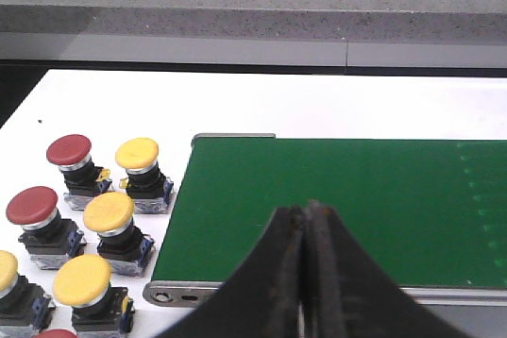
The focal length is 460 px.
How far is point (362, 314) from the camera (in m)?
0.069
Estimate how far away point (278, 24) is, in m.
0.583
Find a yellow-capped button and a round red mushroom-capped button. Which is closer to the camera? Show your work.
Yellow-capped button: at (82, 279), depth ≈ 32.2 cm
Round red mushroom-capped button: at (32, 206), depth ≈ 37.1 cm
Compare the depths: 32.2 < 37.1
Answer: yellow-capped button
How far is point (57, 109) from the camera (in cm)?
58.3
